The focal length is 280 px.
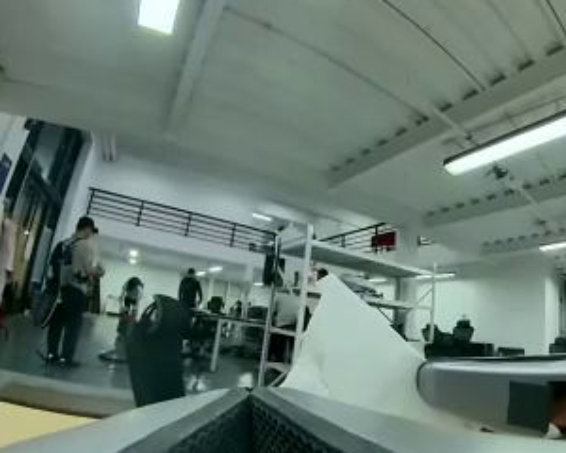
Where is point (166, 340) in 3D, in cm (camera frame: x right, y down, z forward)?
(-46.5, 46.5, 104.0)

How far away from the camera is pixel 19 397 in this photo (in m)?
1.306

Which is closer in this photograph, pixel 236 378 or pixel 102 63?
pixel 102 63

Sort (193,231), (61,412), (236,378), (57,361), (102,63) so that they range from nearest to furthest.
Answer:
1. (61,412)
2. (102,63)
3. (57,361)
4. (236,378)
5. (193,231)

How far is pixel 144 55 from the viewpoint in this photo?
1811 mm

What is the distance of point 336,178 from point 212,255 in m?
2.696

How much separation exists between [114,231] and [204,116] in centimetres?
294.7

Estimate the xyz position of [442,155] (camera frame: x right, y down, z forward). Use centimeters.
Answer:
(159.3, -71.4, 270.8)

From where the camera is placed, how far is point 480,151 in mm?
2015

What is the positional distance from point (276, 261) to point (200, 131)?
149.8 centimetres

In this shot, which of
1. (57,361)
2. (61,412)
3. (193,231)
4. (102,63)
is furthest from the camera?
(193,231)

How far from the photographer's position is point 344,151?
2.891 m

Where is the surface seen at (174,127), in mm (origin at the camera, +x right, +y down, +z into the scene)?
(-982, -937, 2470)

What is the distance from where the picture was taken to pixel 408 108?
218.0 centimetres

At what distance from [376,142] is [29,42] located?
308.4 centimetres

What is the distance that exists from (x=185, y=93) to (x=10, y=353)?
2.924 metres

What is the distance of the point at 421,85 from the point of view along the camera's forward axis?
1931 mm

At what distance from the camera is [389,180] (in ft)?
10.920

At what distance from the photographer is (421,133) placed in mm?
2322

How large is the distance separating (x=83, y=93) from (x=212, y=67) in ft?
4.280

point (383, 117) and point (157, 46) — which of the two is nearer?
point (157, 46)

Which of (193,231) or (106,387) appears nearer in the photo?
(106,387)

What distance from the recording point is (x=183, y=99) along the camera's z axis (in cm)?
205.7
